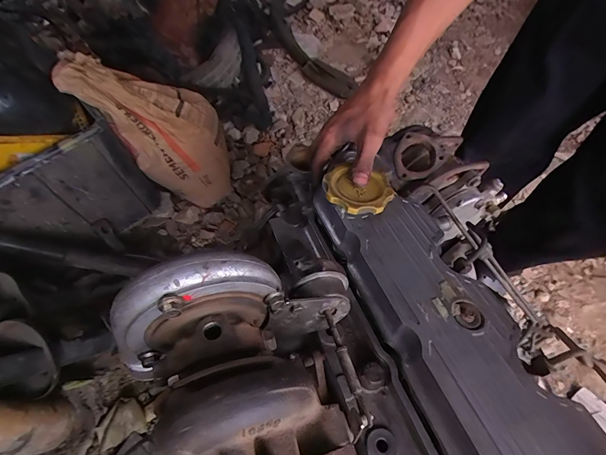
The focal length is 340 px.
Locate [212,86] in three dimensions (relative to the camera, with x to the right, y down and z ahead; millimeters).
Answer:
(-338, -526, 1255)

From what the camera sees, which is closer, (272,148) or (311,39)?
(272,148)

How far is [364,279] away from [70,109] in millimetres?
872

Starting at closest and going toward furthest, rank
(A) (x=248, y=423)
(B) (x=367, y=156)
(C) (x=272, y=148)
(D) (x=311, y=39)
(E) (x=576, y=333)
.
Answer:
1. (A) (x=248, y=423)
2. (B) (x=367, y=156)
3. (E) (x=576, y=333)
4. (C) (x=272, y=148)
5. (D) (x=311, y=39)

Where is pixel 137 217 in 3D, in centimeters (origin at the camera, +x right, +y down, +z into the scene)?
(-49.3, -3.0, 100.3)

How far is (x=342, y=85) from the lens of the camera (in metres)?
1.35

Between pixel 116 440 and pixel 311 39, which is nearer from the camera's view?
pixel 116 440

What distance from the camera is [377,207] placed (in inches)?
13.90

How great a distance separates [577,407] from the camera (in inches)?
10.05

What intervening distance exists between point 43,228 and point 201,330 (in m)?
0.84

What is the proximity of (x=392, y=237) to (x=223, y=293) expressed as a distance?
18.6cm

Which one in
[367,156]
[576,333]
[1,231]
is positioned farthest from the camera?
[576,333]

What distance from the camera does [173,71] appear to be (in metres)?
1.17

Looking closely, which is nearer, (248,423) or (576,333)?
(248,423)

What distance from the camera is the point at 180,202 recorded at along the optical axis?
1111 mm

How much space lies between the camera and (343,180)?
0.38m

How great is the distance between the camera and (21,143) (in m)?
0.74

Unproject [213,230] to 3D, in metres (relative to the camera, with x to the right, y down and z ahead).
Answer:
(-0.289, 0.010, 1.085)

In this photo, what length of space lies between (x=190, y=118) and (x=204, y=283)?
841 mm

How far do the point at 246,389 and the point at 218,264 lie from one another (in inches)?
3.27

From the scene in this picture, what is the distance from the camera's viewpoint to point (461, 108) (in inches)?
48.69

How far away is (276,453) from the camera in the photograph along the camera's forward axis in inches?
7.71

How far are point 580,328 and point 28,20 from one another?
2351 millimetres
